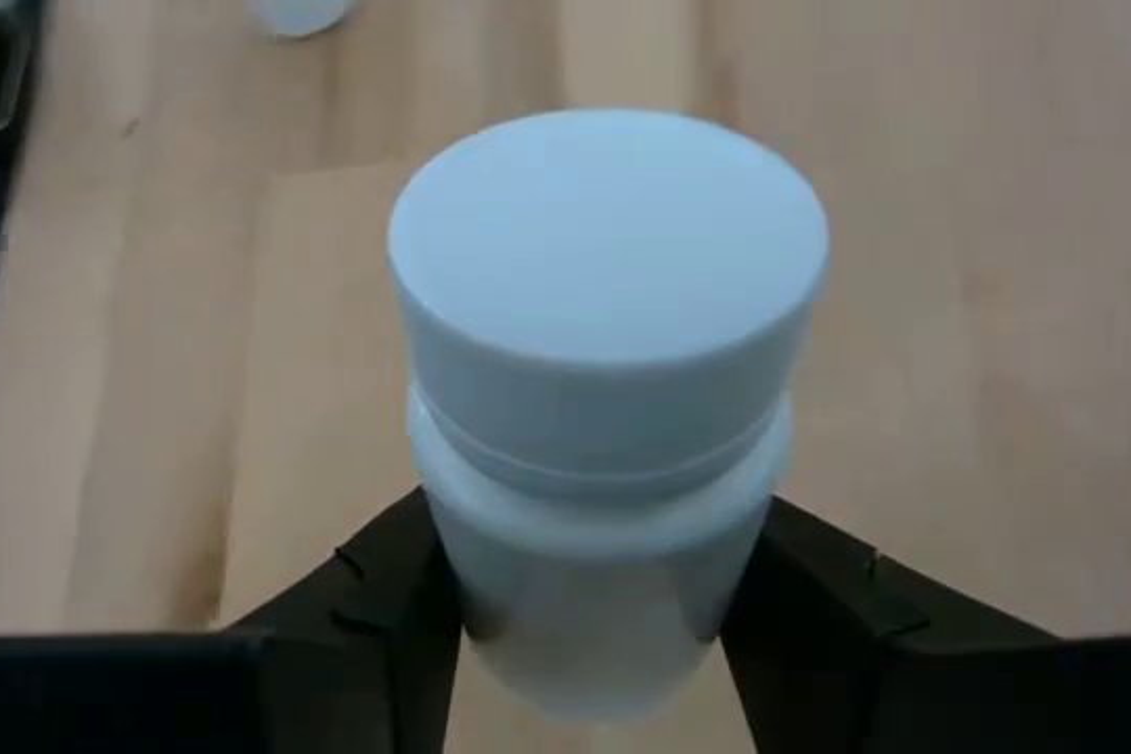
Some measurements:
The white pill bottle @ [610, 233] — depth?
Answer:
5.8 cm
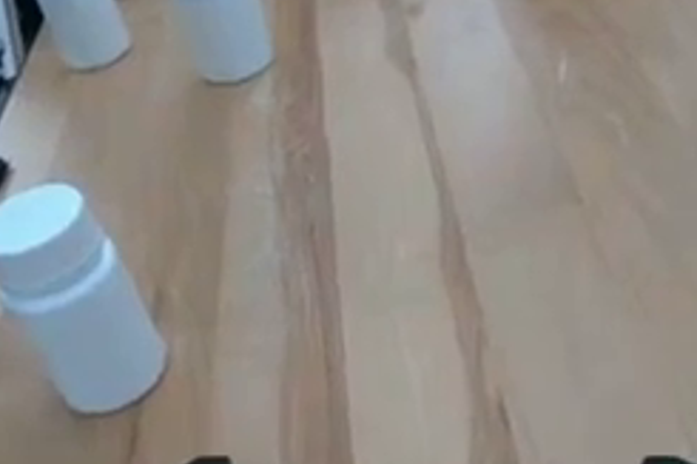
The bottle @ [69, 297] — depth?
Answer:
28.7 cm
